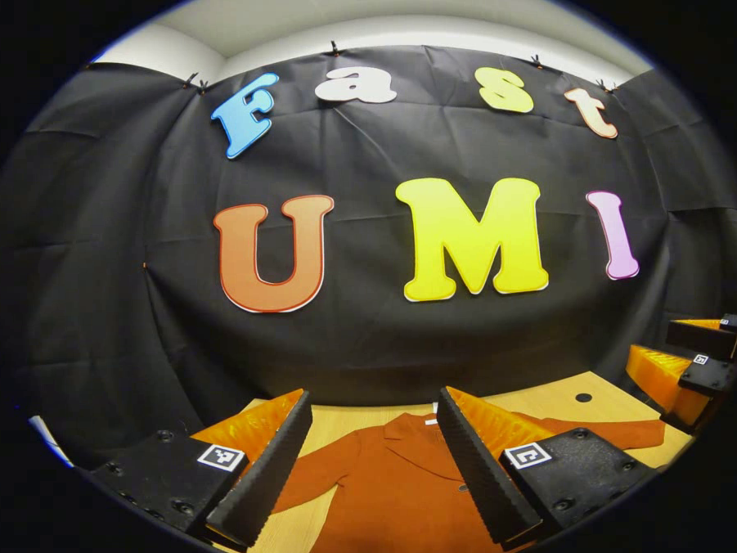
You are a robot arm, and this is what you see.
From where the picture was taken, the wall cloth at (380, 345) is about 0.571 m away.
Pixel (342, 93) has a depth from the camera of 0.572 m.
The distance separating pixel (385, 188) and the wall cloth at (380, 345) is roughly 0.406 m.
Measured from the camera, pixel (247, 191) is 0.589 m away.
